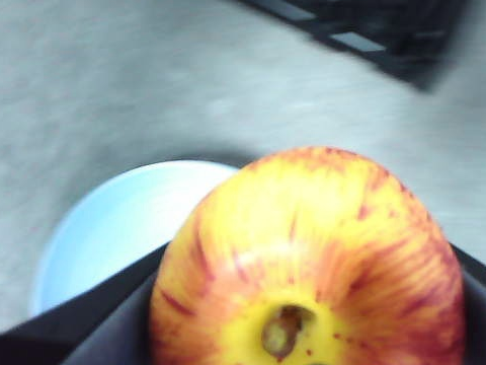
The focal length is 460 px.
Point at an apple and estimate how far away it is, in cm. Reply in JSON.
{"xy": [310, 263], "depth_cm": 8.2}
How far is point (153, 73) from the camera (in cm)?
32.2
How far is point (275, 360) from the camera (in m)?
0.084
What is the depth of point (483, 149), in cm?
29.9
